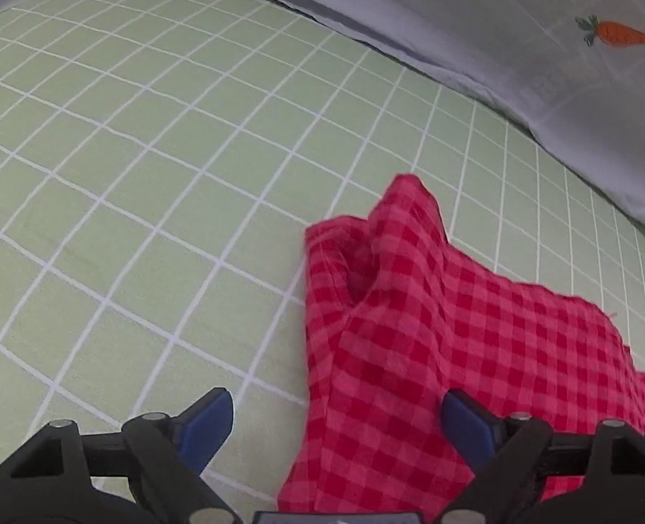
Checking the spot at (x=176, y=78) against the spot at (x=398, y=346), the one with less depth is the spot at (x=398, y=346).
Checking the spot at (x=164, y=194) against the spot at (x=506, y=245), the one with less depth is the spot at (x=164, y=194).
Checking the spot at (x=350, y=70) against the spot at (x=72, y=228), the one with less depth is the spot at (x=72, y=228).
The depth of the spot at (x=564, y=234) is 12in.
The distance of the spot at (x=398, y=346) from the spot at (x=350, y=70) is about 10in.
